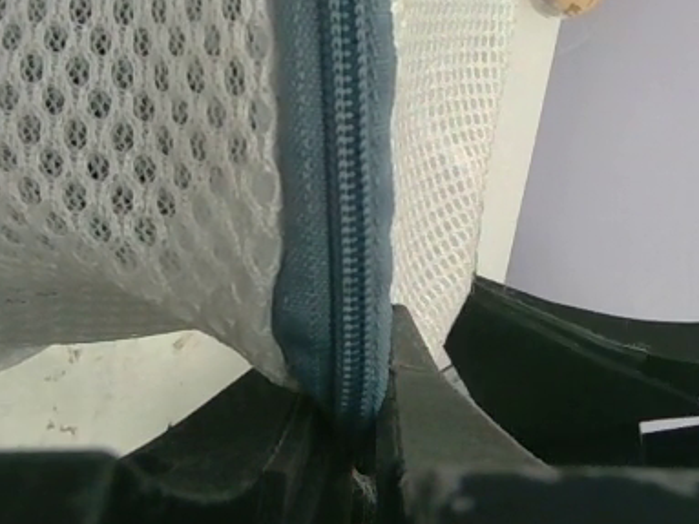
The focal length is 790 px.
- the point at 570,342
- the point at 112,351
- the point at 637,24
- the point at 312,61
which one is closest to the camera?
the point at 312,61

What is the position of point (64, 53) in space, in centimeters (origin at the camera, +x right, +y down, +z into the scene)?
(-3.1, -2.3, 8.7)

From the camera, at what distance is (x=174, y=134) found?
0.282 ft

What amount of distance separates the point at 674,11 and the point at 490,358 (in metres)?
0.520

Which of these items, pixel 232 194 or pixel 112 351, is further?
pixel 112 351

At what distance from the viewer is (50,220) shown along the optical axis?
9.3 centimetres

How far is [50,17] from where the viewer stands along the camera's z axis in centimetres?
8.7

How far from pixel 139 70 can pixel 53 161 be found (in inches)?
0.61

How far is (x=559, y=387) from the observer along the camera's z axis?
25.0cm

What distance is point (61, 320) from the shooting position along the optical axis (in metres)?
0.117

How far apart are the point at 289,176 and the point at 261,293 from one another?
1.5 cm

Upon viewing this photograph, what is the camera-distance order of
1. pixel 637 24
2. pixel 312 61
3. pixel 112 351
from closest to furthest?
pixel 312 61
pixel 112 351
pixel 637 24

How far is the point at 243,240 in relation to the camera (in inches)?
3.46

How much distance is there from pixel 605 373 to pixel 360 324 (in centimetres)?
17.5

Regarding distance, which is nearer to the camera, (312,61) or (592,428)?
(312,61)

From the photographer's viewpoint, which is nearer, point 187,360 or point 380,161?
point 380,161

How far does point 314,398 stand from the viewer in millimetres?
96

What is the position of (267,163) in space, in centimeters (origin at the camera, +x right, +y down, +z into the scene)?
(-0.9, -1.0, 8.3)

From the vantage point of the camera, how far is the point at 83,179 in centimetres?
9.0

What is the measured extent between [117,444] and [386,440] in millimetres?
249

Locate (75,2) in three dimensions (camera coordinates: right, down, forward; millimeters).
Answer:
(-30, -29, 87)

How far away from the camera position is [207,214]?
88mm

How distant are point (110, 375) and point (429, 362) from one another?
0.214 m
